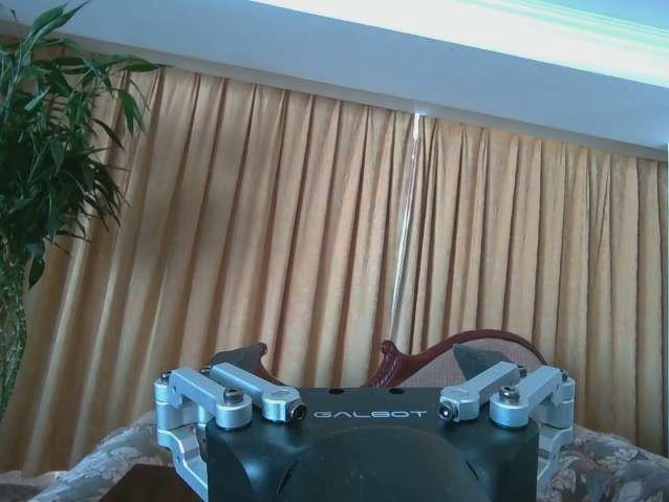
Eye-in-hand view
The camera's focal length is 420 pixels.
**Which one is closer to the lens, point (x=340, y=374) or point (x=649, y=179), in this image?
[a] point (x=649, y=179)
[b] point (x=340, y=374)**
b

**Which one is closer to the lens, point (x=622, y=317) or point (x=94, y=31), in this image?
[a] point (x=94, y=31)
[b] point (x=622, y=317)**
a

**How far into the scene is point (x=393, y=309), counting from the camera?
[a] 0.8ft
[b] 7.8ft
[c] 1.8ft
[d] 3.7ft**
b

**Measure point (x=340, y=374) to point (x=393, y=309), straight line.
[a] 6.0ft
[b] 0.8ft
[c] 3.1ft
[d] 1.6ft**
d

**Tell me the distance from the camera to point (x=51, y=480).
[a] 2.6ft
[b] 1.7ft
[c] 4.1ft
[d] 6.5ft**
d

**Tell me how far into the scene point (x=289, y=75) sits, measured from the camera.
[a] 3.6ft
[b] 7.7ft**
b

**Straight-line distance, point (x=51, y=480) to point (x=649, y=179)?
[a] 101.5ft
[b] 25.6ft
[c] 51.0ft
[d] 12.8ft**
d

